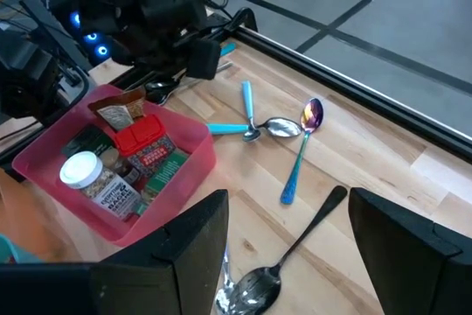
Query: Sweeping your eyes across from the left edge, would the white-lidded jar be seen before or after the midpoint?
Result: before
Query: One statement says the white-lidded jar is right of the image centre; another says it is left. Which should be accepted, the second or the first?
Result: the second
